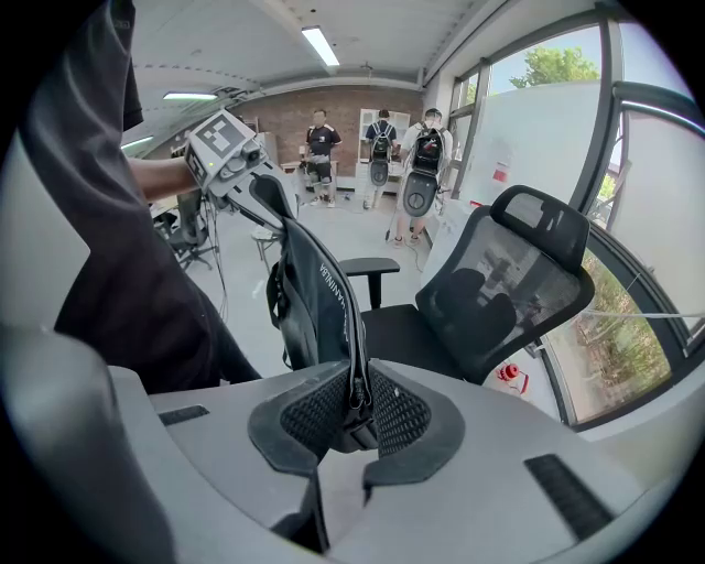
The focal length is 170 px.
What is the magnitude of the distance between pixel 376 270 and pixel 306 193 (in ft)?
12.717

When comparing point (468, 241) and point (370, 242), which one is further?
point (370, 242)

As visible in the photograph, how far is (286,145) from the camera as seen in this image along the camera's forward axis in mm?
3266

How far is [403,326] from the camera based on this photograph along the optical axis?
718 mm

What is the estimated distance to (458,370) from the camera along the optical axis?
567 millimetres

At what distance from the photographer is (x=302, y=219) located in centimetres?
269.4

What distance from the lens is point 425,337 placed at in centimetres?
68.1

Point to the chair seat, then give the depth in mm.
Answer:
(405, 332), 699 mm

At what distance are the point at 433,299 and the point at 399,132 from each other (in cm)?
387.4

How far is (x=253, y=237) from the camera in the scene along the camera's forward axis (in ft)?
4.323

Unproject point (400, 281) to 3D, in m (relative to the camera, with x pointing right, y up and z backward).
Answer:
(0.443, -0.006, -1.745)

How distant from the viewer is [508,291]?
45.6 centimetres

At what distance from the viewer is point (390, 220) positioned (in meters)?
2.758

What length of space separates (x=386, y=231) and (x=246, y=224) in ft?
7.435

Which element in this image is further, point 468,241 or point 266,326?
point 266,326

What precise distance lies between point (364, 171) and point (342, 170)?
0.715 metres

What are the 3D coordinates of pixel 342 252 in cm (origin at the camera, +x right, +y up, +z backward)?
(-21.4, 35.5, -206.9)

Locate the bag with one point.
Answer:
[313, 294]

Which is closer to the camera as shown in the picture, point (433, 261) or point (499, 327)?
point (499, 327)
